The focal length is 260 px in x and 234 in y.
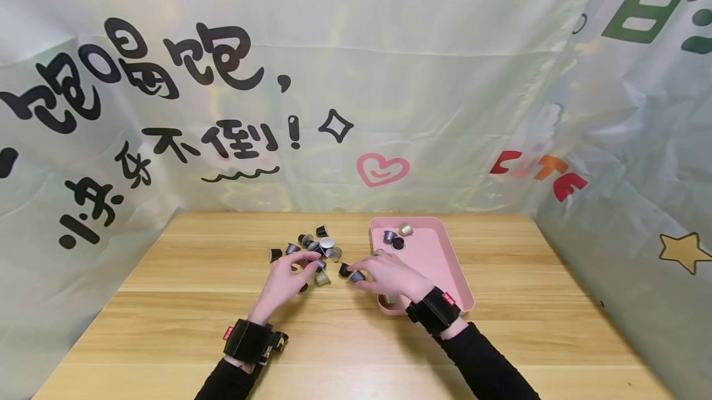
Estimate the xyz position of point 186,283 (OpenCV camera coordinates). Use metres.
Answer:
(-0.356, 0.202, 0.564)

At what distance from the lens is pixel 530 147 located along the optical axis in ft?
1.92

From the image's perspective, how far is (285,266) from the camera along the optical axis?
0.46m

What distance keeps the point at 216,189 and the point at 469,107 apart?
24.72 inches

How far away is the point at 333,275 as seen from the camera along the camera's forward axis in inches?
22.84

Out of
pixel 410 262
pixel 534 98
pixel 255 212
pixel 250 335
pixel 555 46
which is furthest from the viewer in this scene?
pixel 255 212

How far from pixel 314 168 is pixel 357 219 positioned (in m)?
0.21

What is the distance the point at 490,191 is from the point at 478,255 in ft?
0.64

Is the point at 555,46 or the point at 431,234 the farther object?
the point at 431,234

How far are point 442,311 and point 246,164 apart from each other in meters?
0.52

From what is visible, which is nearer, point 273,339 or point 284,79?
point 273,339

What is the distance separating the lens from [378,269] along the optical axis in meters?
0.45

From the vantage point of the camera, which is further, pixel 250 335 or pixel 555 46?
pixel 555 46

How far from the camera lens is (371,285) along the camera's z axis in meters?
0.45

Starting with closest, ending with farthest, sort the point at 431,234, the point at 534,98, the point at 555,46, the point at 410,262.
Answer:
the point at 555,46
the point at 534,98
the point at 410,262
the point at 431,234

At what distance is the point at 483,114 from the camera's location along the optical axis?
514 mm

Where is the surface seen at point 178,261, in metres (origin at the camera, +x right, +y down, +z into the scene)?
(-0.396, 0.158, 0.599)

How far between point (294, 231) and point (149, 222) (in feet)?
1.13

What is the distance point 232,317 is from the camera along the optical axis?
19.80 inches

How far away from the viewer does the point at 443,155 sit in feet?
1.95

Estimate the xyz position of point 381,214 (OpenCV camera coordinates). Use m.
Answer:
(0.088, 0.047, 0.762)

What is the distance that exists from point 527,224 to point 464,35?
570 mm

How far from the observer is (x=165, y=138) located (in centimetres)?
56.1
